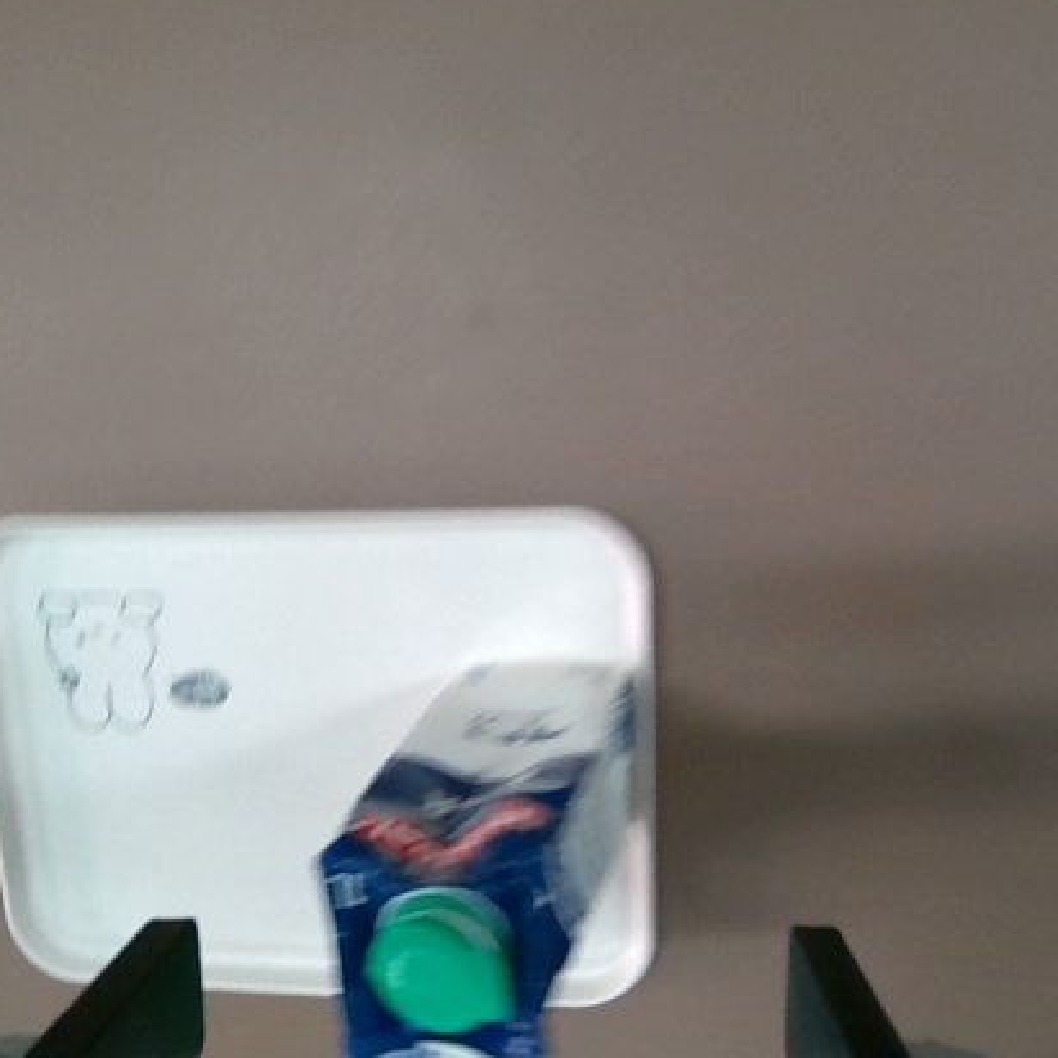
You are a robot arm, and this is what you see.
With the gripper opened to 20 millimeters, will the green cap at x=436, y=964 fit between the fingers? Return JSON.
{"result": false}

